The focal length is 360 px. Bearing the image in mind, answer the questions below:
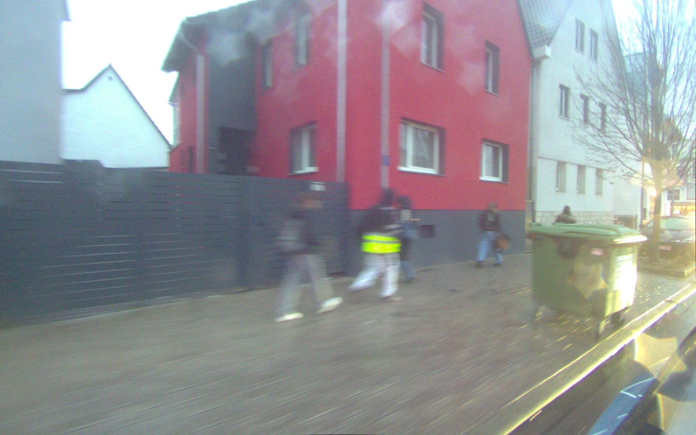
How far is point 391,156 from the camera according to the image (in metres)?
7.98

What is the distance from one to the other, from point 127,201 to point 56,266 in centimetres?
109

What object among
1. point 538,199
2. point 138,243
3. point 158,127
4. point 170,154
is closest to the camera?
point 138,243

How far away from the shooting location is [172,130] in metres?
17.1

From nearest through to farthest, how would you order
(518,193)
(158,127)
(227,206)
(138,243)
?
(138,243), (227,206), (518,193), (158,127)

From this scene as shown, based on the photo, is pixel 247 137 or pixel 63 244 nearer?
pixel 63 244

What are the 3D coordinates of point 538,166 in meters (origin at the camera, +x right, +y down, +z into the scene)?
(7.14, -1.66, 13.16)

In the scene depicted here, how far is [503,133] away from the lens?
1122 centimetres

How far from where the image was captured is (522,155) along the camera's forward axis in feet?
39.8

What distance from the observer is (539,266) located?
16.1 feet

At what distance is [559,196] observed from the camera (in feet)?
46.2

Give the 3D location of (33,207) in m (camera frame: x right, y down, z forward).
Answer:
(-3.69, -0.07, 4.28)

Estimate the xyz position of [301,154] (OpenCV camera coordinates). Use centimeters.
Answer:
(-116, -157, 1000)

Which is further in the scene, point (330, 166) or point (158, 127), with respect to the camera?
point (158, 127)

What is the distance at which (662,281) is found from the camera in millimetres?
8025

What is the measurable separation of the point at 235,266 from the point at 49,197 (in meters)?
2.56

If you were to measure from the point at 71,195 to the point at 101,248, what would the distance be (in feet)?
2.40

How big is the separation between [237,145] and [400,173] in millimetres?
6558

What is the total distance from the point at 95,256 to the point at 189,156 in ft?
30.1

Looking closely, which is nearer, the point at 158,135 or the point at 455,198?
the point at 455,198

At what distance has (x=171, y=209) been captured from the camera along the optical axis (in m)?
5.27

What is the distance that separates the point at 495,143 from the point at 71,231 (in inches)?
435

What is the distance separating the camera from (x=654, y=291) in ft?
22.7
